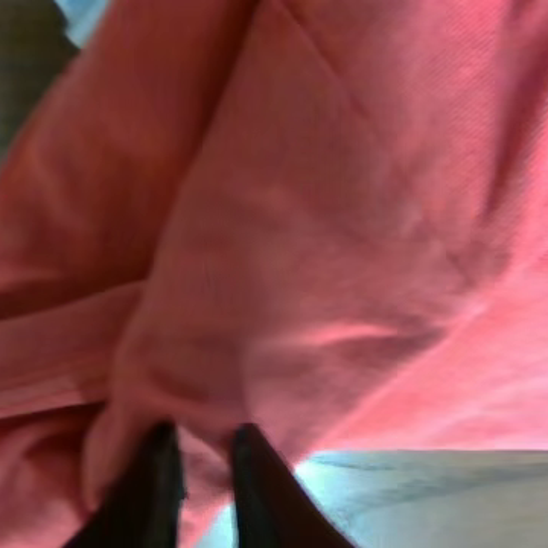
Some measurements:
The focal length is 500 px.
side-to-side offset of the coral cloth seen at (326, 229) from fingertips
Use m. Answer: right: 0.024 metres
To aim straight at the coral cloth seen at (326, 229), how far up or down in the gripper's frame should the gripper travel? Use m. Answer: up: 0.039 metres
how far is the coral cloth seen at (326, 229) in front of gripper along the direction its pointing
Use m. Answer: 0.017 metres
